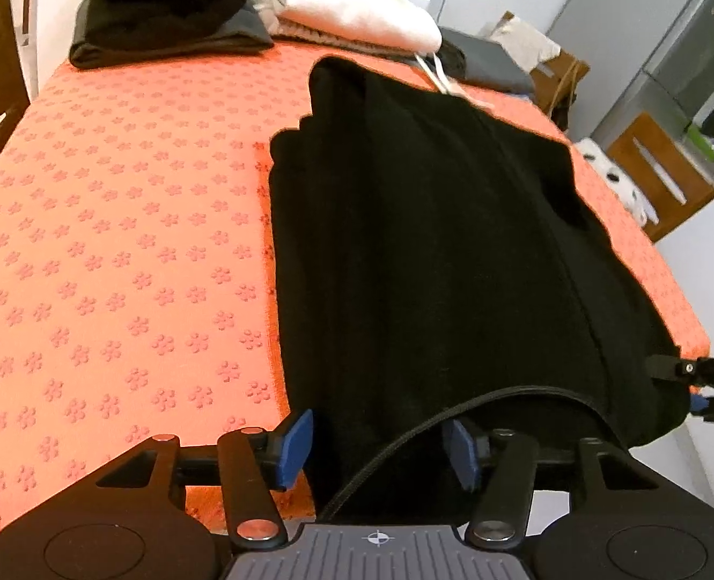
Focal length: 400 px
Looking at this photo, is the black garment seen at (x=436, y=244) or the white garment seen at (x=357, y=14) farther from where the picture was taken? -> white garment
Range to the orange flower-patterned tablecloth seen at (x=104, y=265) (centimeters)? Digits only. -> 19.0
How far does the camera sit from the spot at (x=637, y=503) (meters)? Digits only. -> 0.053
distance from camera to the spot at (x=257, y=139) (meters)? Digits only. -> 0.301
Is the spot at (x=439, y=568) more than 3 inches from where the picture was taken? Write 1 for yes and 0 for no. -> 0
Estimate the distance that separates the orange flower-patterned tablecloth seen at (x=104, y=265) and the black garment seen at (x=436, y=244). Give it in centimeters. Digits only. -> 17.5
